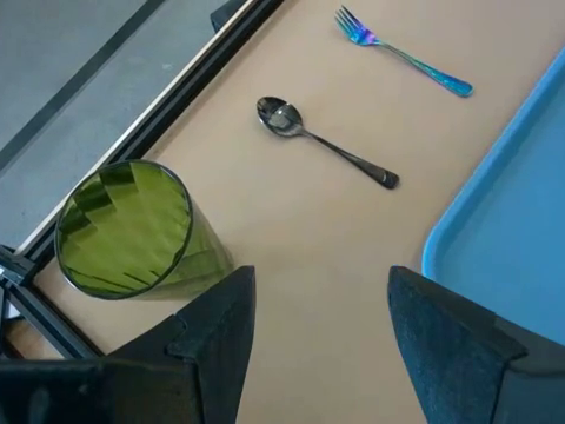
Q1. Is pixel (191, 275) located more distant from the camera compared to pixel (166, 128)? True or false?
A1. False

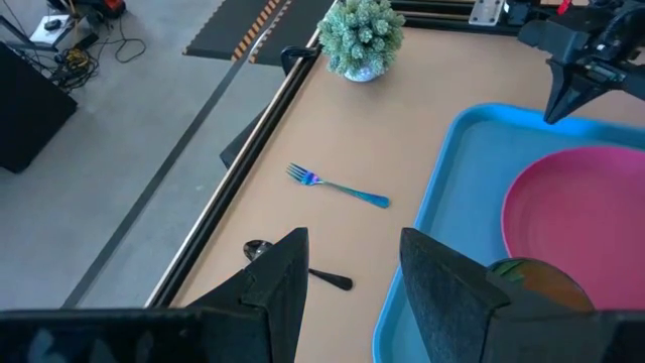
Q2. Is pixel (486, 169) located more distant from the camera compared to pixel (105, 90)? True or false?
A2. False

